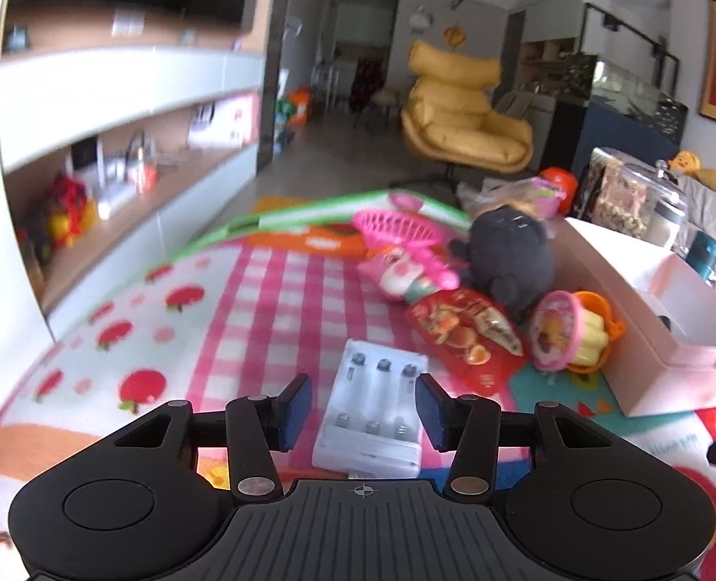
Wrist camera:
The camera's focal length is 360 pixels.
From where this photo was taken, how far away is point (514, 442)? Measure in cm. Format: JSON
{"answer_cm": 8.8}
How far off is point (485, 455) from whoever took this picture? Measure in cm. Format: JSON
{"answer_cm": 6.9}
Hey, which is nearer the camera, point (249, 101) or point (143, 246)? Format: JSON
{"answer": "point (143, 246)"}
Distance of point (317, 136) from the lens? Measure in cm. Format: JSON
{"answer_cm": 313.9}
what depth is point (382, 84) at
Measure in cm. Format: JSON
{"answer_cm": 344.4}
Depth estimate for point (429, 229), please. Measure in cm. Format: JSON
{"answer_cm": 31.1}
